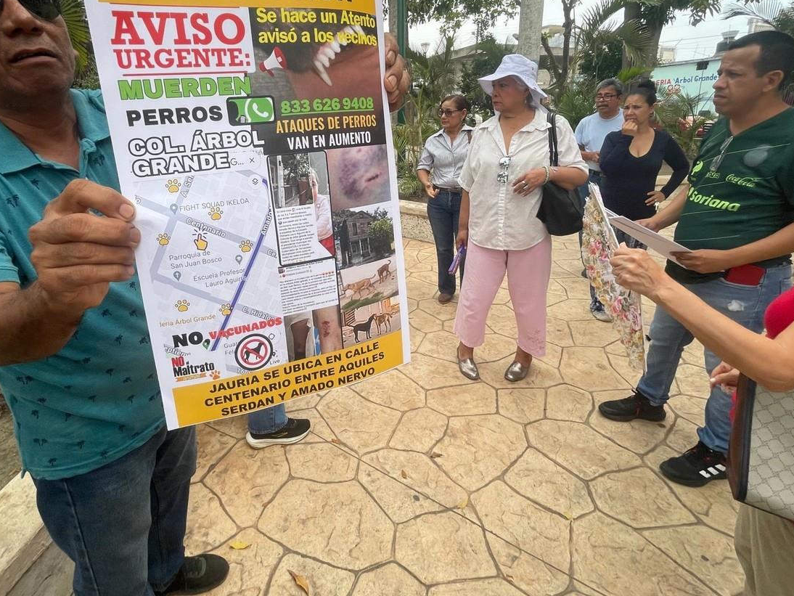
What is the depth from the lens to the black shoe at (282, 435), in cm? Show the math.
Opposite edges: (246, 440), (311, 426)
True span parallel to the image plane ≈ 38.0 cm
Span in the image = √((311 - 246)² + (440 - 426)²) = 66 px
Focal length ≈ 440 px
Depth = focal length · true span / span in the image = 440 · 38.0 / 66 = 253.3 cm
